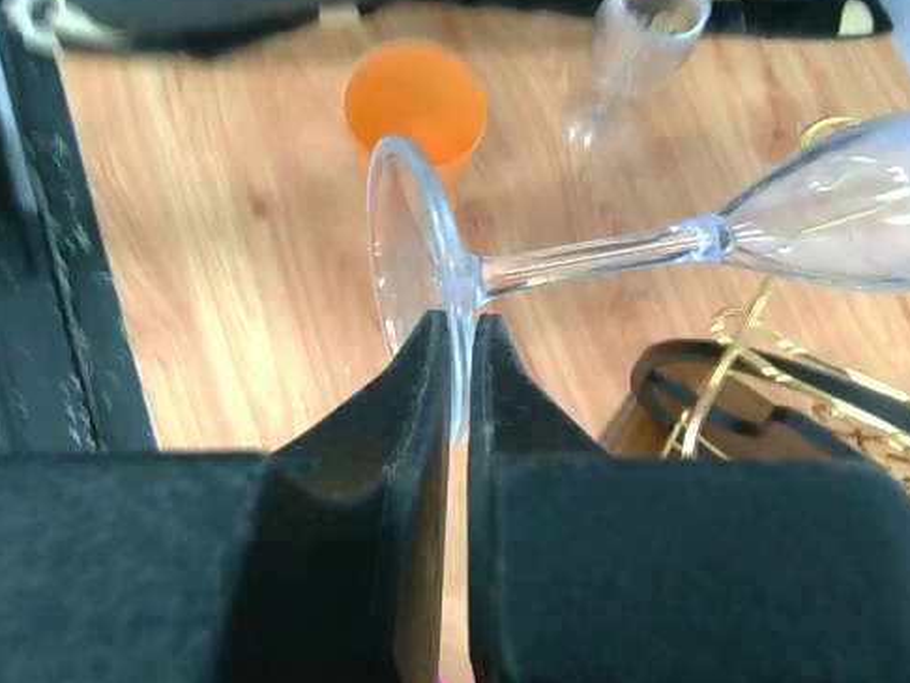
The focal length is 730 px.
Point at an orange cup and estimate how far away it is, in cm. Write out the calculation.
Pixel: (412, 90)
Endpoints: (347, 85), (483, 131)
Apparent size = sqrt((483 - 347)^2 + (131 - 85)^2) = 144 px
True size ≈ 8.9 cm
Distance from the camera = focal length * true size / apparent size = 730 * 8.9 / 144 = 45.1 cm
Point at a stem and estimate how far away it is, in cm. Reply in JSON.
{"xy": [699, 240], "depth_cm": 18.7}
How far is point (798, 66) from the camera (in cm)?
66.1
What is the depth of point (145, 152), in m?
0.563
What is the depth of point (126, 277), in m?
0.535
